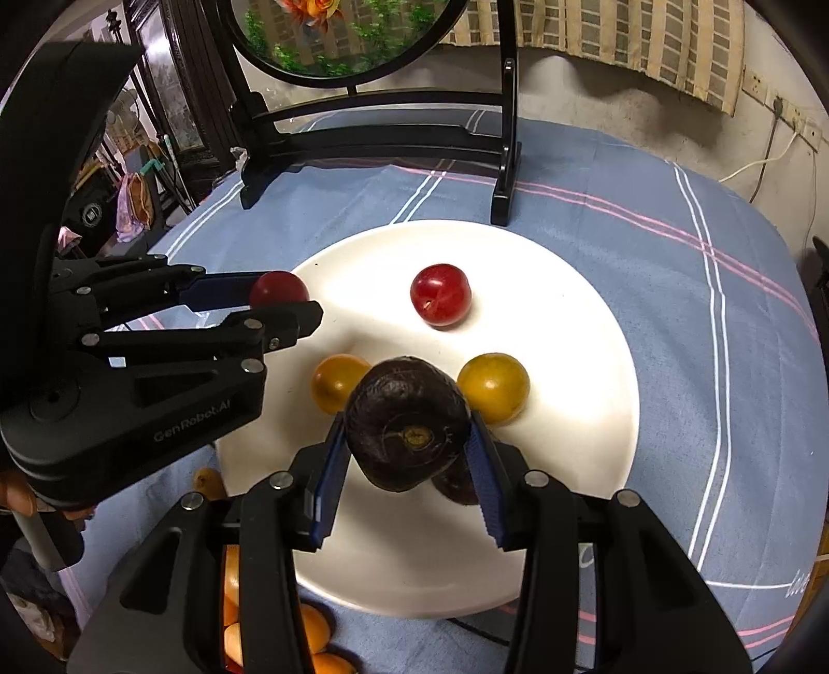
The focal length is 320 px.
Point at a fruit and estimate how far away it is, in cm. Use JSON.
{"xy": [441, 293], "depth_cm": 19.3}
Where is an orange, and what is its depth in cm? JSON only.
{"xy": [493, 382], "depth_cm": 15.3}
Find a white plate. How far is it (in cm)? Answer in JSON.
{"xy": [413, 553], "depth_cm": 14.1}
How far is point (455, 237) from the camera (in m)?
0.23
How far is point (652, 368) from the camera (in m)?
0.17
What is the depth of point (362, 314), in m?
0.23
